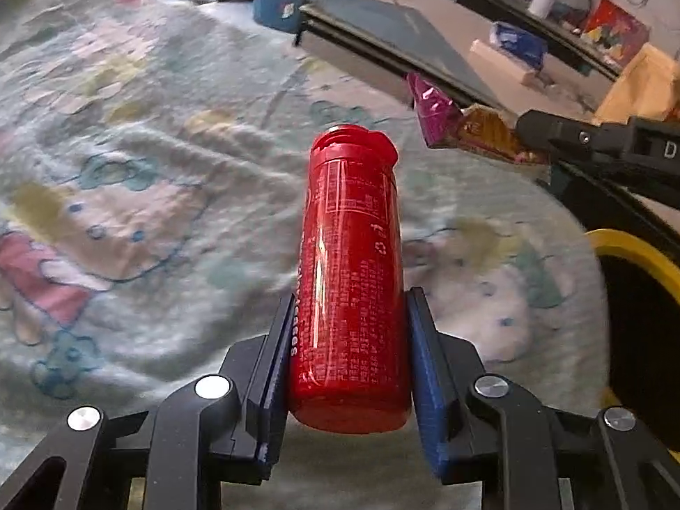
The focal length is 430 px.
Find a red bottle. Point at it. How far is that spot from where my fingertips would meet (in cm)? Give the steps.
Where the fingertips would meet: at (345, 319), depth ≈ 13.1 cm
Red bottle: at (348, 373), depth ≈ 8.5 cm
Forward = object depth - fingertip depth = 8.5 - 13.1 = -4.6 cm
Right of the fingertips ≈ 0.1 cm
Down from the fingertips ≈ 0.0 cm
Straight-line distance = √(forward² + right² + down²) = √((-4.6)² + 0.1² + 0.0²) = 4.6 cm
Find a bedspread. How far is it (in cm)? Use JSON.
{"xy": [47, 207], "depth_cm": 15.8}
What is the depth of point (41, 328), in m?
0.117
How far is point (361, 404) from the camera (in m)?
0.084
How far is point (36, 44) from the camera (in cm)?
23.9
